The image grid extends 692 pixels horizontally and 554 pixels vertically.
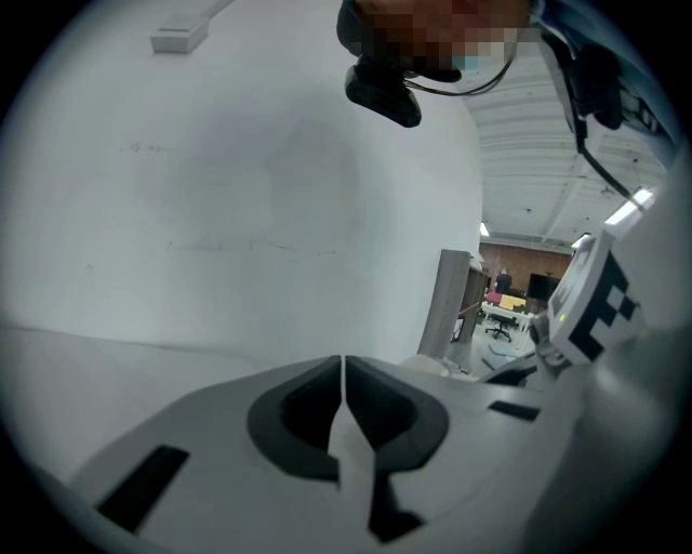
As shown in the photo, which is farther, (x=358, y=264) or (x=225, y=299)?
(x=358, y=264)

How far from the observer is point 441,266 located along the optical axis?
648 millimetres

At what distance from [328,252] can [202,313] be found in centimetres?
25.0

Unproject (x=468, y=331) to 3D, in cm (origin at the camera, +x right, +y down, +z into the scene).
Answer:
(87.6, 38.7, 98.2)

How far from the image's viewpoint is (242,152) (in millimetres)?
193

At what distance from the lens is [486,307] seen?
7.601ft

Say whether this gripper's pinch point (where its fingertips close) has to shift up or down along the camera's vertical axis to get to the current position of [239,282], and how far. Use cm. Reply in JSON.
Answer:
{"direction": "up", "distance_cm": 4.5}

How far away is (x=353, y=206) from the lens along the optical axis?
34.2 centimetres

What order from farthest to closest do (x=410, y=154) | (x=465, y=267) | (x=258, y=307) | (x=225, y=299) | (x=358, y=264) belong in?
1. (x=465, y=267)
2. (x=410, y=154)
3. (x=358, y=264)
4. (x=258, y=307)
5. (x=225, y=299)

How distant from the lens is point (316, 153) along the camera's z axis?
0.266m

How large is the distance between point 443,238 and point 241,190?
757mm

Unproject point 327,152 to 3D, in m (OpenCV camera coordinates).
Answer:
(-0.039, -0.252, 0.277)

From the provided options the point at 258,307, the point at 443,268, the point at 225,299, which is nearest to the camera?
the point at 225,299

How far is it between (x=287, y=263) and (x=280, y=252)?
23 millimetres

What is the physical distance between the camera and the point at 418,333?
0.675m

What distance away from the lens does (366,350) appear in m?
0.464

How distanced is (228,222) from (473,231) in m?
1.369

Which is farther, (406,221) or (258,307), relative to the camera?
(406,221)

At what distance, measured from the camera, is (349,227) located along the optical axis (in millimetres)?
348

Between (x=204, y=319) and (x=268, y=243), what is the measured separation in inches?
6.45

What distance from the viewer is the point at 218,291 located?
8.60 inches

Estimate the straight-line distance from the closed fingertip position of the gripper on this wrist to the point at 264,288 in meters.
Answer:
0.218

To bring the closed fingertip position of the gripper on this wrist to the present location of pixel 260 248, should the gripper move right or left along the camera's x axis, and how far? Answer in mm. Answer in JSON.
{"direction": "left", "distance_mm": 150}

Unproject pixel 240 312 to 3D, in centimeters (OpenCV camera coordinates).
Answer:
(-17.9, 5.8, 24.4)

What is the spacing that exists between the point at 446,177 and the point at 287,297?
811 mm

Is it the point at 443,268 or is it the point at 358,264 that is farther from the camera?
the point at 443,268

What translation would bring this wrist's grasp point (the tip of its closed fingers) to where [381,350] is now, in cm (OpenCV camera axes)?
(10.7, 18.9, 40.5)
